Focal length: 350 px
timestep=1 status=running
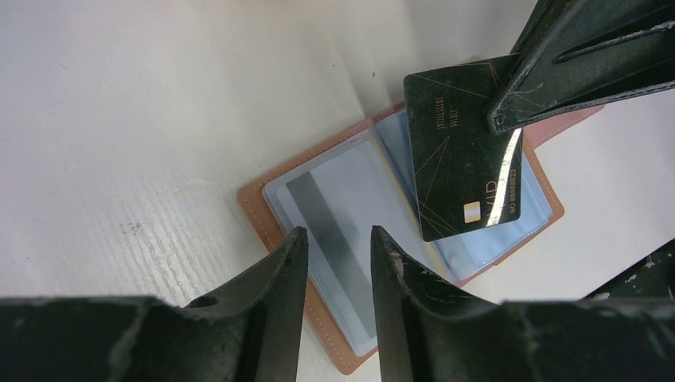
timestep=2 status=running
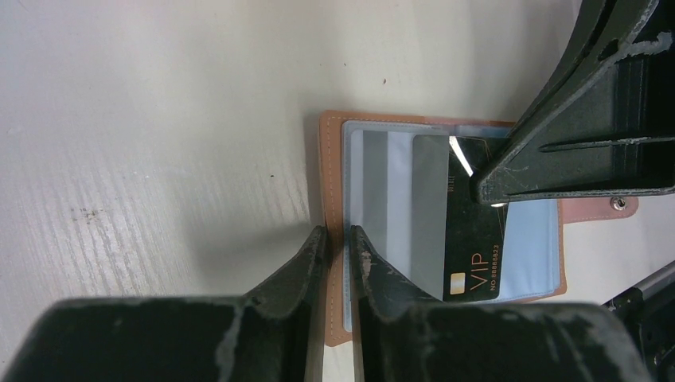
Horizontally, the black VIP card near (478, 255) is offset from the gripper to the right.
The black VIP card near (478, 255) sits 173 millimetres from the camera.
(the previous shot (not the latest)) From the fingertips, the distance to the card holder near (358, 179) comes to 31 millimetres.
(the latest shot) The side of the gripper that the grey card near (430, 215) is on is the right.
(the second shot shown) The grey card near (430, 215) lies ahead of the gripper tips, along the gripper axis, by 15 millimetres.
